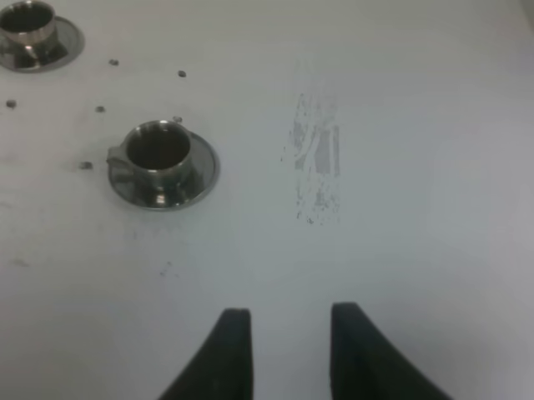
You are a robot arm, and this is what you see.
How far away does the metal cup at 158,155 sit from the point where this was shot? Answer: 43.5 cm
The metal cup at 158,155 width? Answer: 6.2 cm
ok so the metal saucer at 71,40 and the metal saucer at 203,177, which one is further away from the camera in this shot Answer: The metal saucer at 71,40
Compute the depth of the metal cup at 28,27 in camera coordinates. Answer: 53.0 cm
